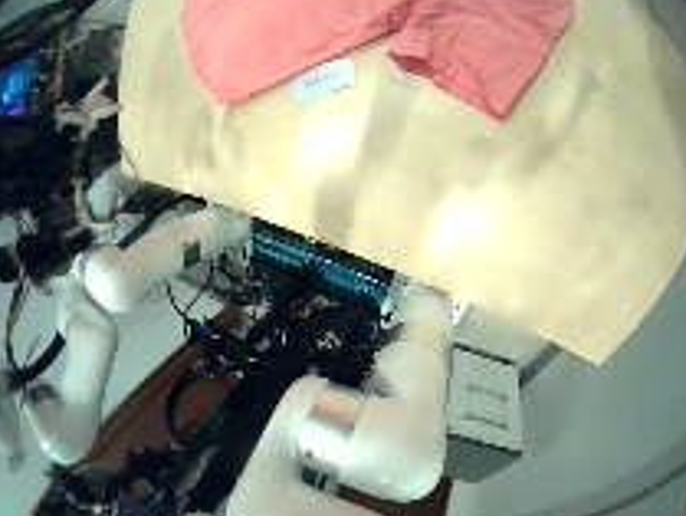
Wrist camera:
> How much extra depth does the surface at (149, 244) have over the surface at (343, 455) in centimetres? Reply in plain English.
Depth-wise, the surface at (149, 244) exceeds the surface at (343, 455) by 18.8 cm.
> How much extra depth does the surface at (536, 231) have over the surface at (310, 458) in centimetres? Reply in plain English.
Depth-wise, the surface at (536, 231) exceeds the surface at (310, 458) by 9.7 cm.
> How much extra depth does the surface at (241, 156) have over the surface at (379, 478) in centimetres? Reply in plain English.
Depth-wise, the surface at (241, 156) exceeds the surface at (379, 478) by 25.4 cm.
